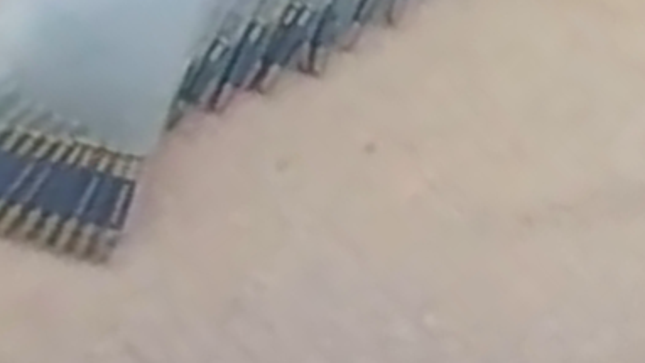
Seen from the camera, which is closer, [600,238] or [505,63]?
[600,238]

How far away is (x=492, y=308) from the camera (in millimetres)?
439

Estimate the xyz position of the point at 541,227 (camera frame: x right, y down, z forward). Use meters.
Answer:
(0.079, 0.017, 0.461)

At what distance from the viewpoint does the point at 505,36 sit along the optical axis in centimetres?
51.4

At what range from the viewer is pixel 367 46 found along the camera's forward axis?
52.7cm

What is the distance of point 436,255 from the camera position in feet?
1.496

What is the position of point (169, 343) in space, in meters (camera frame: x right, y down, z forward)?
(-0.049, 0.053, 0.433)

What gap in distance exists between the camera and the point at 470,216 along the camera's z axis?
18.33 inches

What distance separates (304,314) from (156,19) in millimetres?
131

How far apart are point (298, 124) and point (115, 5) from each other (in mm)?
81

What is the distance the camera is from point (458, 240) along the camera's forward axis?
0.460 meters

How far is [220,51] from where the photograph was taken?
0.503 metres

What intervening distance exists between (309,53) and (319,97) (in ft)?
0.069

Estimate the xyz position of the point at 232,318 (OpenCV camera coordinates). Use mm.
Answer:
(-30, 45, 439)

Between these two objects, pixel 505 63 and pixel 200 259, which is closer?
pixel 200 259

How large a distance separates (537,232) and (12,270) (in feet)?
0.604

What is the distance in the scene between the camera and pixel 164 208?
0.467 metres

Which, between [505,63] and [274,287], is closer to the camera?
[274,287]

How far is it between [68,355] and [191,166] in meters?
0.086

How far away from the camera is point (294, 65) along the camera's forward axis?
51.6 cm

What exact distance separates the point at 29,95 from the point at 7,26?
29 mm
